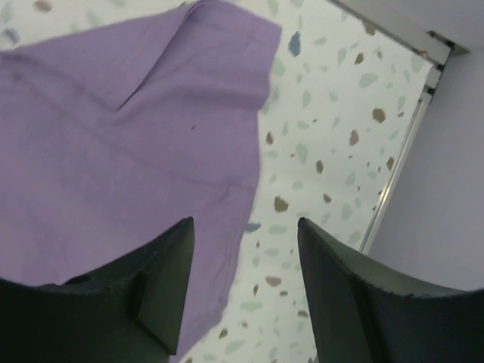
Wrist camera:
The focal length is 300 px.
> Still short of the metal rail seen at (395,175) after the jaws advance 4.5 inches straight ahead?
(A) Yes
(B) No
(A) Yes
> What lateral correction lines the TCP up with the metal rail seen at (395,175)?
(A) left 7.4 inches
(B) right 7.4 inches
(B) right 7.4 inches
